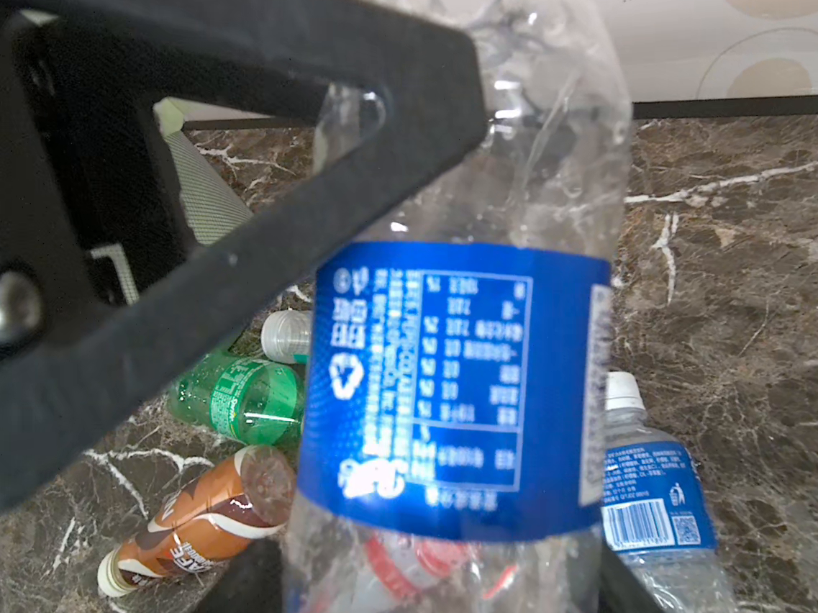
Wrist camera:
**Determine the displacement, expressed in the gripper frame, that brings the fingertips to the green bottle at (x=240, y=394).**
Left 13.7 cm, then down 13.9 cm, then forward 22.3 cm.

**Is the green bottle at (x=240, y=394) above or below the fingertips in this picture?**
Above.

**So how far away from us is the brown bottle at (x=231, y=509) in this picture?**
31.6 cm.

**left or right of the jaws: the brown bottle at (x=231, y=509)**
Left.

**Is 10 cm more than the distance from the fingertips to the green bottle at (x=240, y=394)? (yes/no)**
No.

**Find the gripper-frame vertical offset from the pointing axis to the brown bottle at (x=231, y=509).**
Down 17.5 cm.

